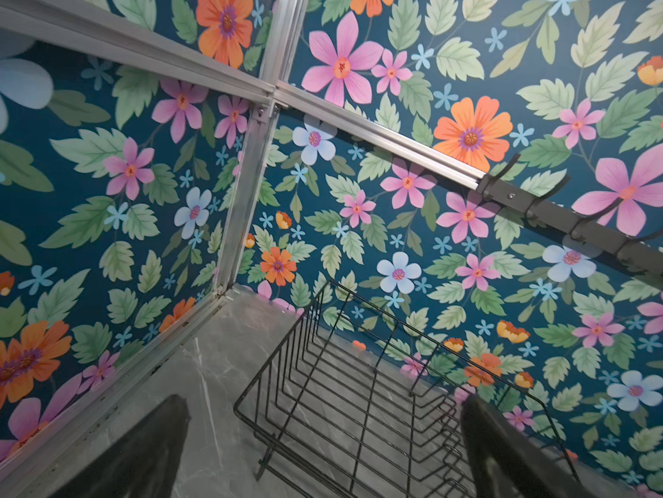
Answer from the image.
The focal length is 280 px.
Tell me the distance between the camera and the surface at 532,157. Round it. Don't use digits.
forty-seven centimetres
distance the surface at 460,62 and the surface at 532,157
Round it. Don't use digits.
nineteen centimetres
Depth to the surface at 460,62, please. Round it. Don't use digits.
forty-five centimetres
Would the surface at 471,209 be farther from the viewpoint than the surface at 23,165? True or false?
true
